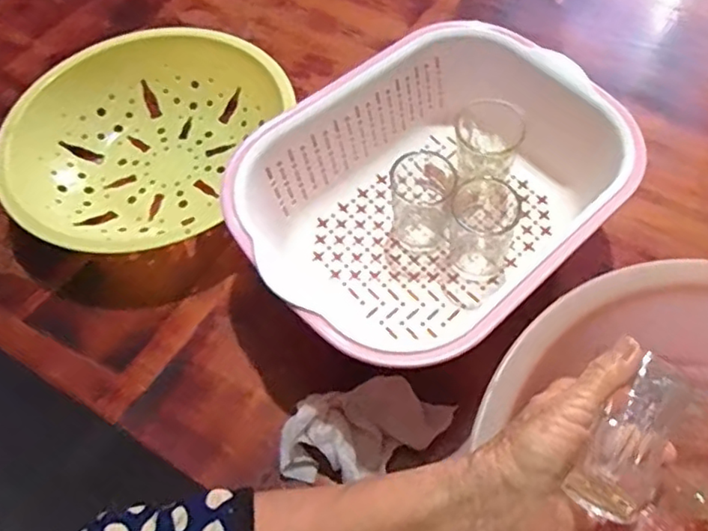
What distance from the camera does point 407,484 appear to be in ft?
1.053

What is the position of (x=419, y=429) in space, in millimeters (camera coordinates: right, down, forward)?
(51, 119, 463)

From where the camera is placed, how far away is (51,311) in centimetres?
55.0

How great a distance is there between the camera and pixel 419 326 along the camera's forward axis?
0.498 meters

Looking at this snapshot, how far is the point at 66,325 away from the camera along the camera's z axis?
1.797 ft

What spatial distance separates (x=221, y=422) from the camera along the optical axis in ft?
1.632

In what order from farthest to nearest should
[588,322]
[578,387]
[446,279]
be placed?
[446,279]
[588,322]
[578,387]

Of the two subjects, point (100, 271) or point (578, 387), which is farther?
point (100, 271)

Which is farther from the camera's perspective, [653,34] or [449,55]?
[653,34]

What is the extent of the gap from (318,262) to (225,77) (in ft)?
0.786

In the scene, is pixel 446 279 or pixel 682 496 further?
pixel 446 279

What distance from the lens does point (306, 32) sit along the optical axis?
2.271 feet

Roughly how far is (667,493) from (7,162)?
590 millimetres

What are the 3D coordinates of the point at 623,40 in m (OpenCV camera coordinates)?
(0.315, -0.262, 0.647)

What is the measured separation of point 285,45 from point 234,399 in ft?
1.309

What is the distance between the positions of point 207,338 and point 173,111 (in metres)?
0.259

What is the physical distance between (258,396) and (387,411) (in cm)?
10.7

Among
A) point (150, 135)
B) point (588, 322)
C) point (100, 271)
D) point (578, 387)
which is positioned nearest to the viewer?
point (578, 387)

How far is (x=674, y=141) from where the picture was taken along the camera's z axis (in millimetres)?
580

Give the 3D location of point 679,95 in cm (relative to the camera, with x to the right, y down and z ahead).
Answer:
(35.5, -18.4, 60.6)

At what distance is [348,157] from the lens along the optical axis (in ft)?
1.775

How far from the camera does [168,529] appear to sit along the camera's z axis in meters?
0.319

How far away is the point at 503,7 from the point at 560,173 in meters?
0.284
